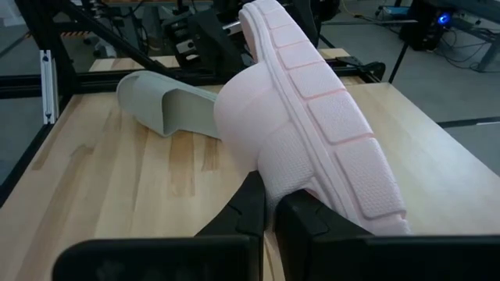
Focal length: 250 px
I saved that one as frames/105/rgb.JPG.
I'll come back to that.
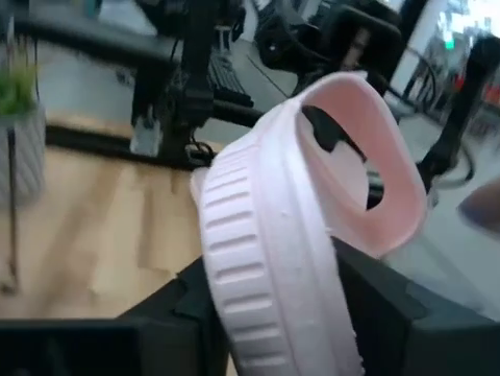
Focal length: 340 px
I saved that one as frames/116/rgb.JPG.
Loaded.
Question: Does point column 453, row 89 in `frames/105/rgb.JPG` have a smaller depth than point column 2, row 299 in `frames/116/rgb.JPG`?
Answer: no

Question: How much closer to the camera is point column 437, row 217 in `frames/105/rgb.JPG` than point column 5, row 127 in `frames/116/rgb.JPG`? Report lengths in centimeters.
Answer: 7.9 cm

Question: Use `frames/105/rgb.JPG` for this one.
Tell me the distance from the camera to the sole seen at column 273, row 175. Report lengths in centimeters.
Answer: roughly 9.2 cm

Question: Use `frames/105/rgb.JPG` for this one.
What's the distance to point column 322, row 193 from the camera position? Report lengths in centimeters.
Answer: roughly 8.5 cm

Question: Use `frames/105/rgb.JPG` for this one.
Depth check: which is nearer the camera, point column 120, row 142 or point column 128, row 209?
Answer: point column 128, row 209

